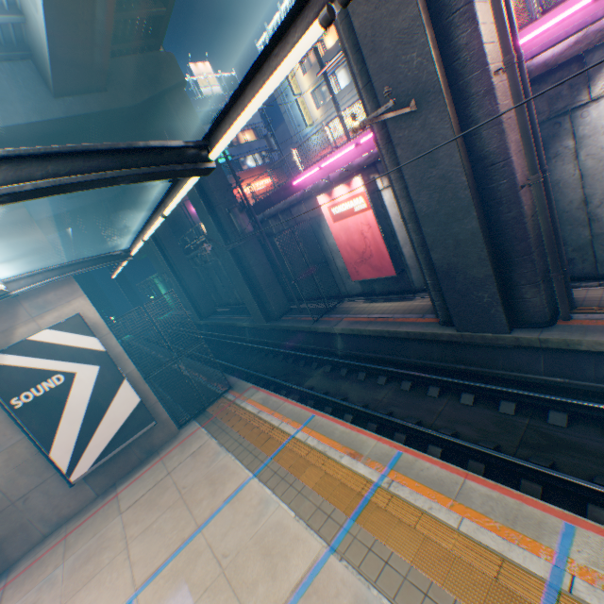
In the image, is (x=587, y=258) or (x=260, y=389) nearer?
(x=587, y=258)

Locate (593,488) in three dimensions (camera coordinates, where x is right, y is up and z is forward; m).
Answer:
(5.09, -3.26, 5.28)

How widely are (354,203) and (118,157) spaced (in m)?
10.6

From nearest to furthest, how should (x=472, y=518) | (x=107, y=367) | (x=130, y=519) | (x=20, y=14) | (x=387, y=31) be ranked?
(x=472, y=518)
(x=387, y=31)
(x=130, y=519)
(x=107, y=367)
(x=20, y=14)

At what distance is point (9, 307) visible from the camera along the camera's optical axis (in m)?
8.94

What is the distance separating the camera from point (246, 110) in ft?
9.15

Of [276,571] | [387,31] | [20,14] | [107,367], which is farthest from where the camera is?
[20,14]

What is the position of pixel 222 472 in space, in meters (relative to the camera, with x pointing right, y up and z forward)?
(-2.23, -4.75, 8.43)

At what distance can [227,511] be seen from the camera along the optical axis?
712 centimetres

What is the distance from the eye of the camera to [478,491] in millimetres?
5199

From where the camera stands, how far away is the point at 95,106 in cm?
1345

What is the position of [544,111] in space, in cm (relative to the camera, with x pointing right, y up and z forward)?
(618, 486, 771)

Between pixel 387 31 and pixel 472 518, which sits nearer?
pixel 472 518

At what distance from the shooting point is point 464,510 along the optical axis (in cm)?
503

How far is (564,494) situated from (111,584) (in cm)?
956

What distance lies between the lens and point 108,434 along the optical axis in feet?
31.2

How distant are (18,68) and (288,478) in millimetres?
17987

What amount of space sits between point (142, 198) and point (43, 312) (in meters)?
21.3

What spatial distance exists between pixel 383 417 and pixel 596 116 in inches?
364

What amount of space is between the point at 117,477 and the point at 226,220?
1314 cm

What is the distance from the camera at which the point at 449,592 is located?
13.7 feet

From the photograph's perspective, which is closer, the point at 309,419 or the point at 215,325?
the point at 309,419

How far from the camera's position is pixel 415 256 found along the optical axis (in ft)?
34.0
